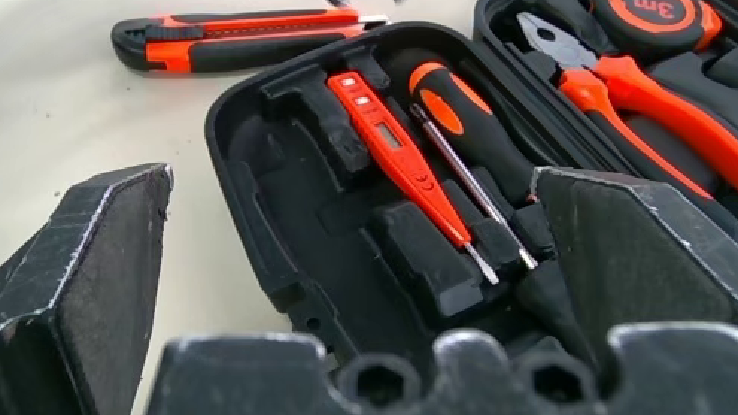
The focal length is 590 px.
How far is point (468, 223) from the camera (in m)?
0.237
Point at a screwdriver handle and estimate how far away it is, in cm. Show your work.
Location: (462, 115)
Edge pixels: (455, 147), (494, 115)
Size in pixels = √((494 − 455)² + (147 − 115)²) = 50 px
Actual size ≈ 2.3 cm
Distance from the camera = focal length × actual size / size in pixels = 590 × 2.3 / 50 = 27.1 cm
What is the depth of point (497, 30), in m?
0.314
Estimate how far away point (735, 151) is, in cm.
24.8
